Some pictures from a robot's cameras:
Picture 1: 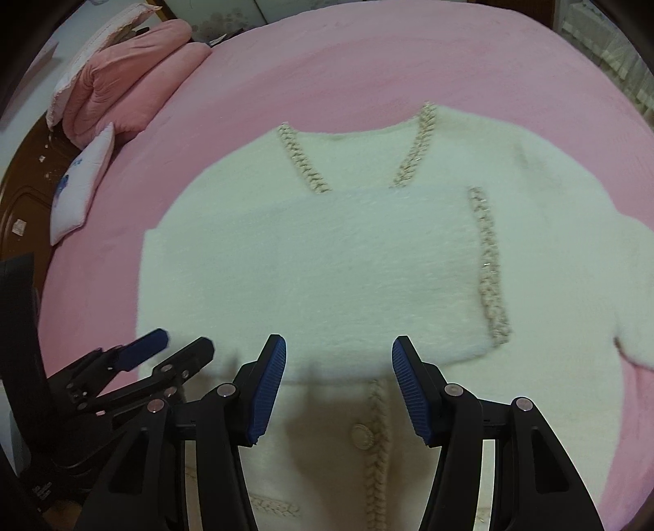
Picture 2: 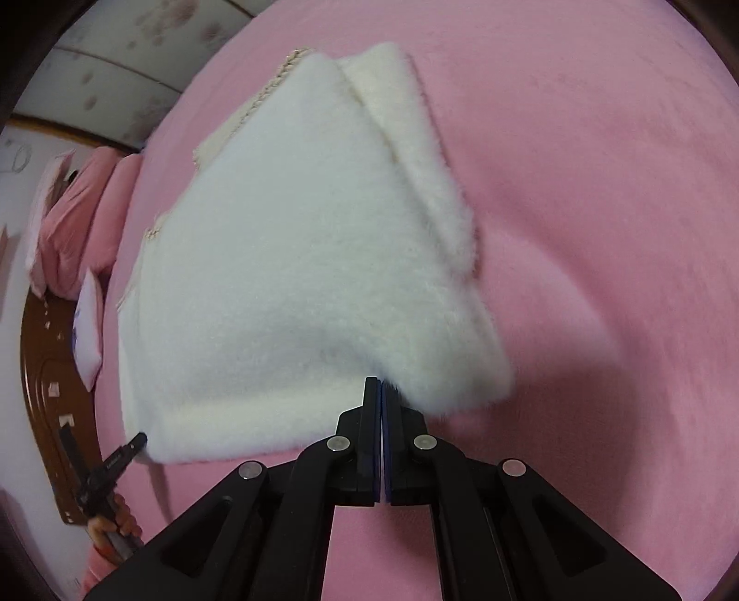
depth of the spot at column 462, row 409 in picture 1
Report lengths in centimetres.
6.6cm.
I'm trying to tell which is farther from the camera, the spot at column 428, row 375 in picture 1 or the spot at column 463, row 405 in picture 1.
The spot at column 428, row 375 in picture 1.
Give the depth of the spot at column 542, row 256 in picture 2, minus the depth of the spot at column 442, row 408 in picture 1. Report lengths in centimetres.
3.0cm.
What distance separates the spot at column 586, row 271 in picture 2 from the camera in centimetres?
9.2cm.
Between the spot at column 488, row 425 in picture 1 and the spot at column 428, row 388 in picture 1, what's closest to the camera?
The spot at column 488, row 425 in picture 1.
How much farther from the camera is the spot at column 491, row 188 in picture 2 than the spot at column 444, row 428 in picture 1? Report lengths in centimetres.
5.0cm.
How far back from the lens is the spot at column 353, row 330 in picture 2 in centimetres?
13.1cm.
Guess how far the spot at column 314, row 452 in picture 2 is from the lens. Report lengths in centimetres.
7.5cm.
